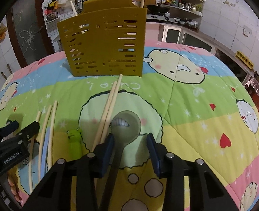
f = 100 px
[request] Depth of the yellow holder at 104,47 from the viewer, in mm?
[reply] ~154 millimetres
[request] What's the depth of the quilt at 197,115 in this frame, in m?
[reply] ~0.133 metres
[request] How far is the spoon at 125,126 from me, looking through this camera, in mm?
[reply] ~127 millimetres
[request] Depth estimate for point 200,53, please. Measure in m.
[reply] ~0.279 metres
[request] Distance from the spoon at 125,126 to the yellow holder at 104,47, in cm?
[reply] ~13.1 centimetres
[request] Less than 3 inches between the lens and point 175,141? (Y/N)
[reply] N
